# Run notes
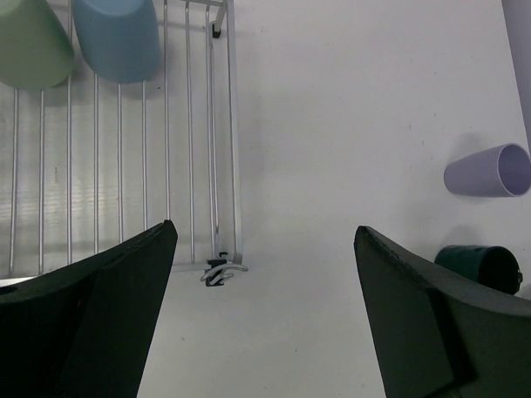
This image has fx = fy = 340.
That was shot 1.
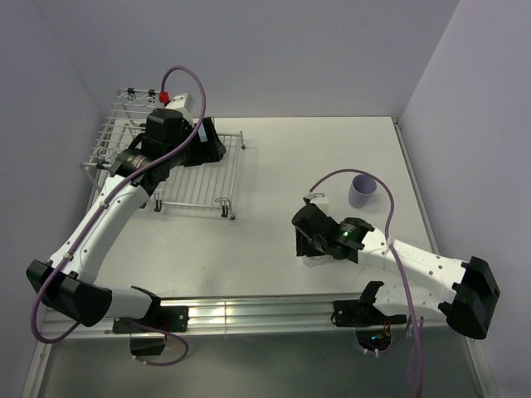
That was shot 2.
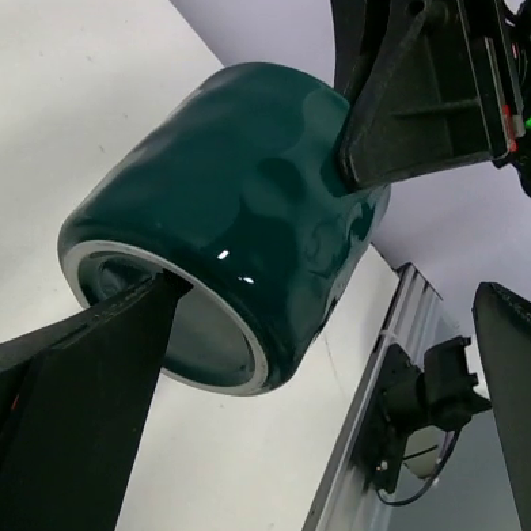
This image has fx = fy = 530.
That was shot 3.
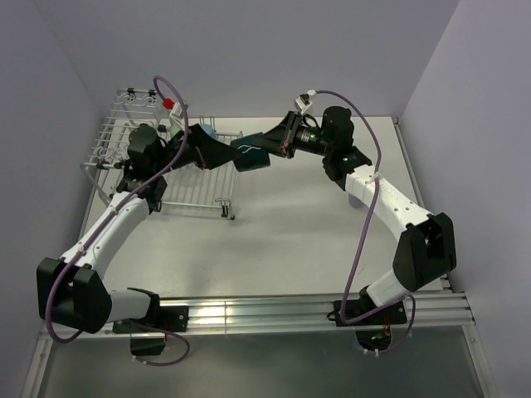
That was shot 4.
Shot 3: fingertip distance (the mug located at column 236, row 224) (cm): 3
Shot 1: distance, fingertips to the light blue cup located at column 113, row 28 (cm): 23
